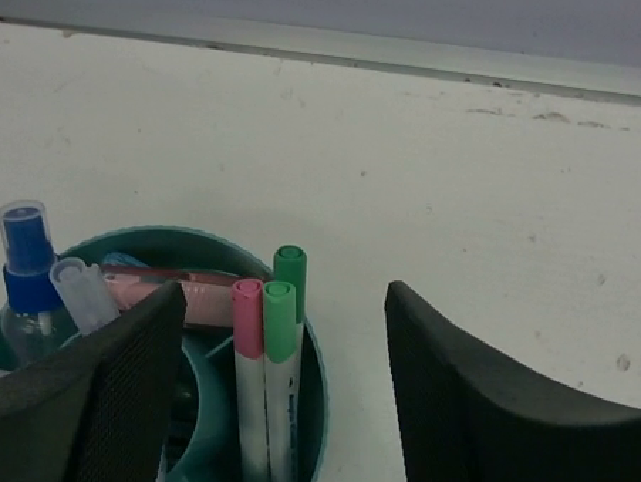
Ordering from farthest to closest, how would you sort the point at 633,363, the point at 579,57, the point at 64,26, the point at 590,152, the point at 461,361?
1. the point at 64,26
2. the point at 579,57
3. the point at 590,152
4. the point at 633,363
5. the point at 461,361

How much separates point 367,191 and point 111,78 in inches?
7.52

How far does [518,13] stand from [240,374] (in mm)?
281

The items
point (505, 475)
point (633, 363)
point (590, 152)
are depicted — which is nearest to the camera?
point (505, 475)

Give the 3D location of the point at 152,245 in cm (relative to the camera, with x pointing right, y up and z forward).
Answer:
(-7.4, -0.2, 24.3)

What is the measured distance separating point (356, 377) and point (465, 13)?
0.24 metres

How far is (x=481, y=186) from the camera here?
33.7 centimetres

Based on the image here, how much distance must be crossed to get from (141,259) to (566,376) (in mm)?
231

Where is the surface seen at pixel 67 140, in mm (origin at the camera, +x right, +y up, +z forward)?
(-167, 66, 359)

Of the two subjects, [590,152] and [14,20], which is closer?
[590,152]

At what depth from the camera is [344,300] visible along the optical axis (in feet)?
1.05

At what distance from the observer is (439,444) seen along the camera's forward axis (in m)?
0.10

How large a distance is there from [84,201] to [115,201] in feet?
0.07

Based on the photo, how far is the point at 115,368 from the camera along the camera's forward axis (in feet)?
0.32

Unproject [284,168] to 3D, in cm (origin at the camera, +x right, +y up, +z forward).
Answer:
(-2.2, 4.5, 34.6)

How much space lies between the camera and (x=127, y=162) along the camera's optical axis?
352 mm

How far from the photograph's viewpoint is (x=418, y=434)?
0.11m

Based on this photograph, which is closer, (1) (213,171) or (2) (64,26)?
(1) (213,171)

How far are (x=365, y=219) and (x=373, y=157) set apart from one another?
0.04 m

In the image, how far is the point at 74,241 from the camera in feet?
1.11

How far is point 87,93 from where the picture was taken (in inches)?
14.52

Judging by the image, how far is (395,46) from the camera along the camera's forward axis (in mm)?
378

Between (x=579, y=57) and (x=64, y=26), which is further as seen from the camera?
(x=64, y=26)
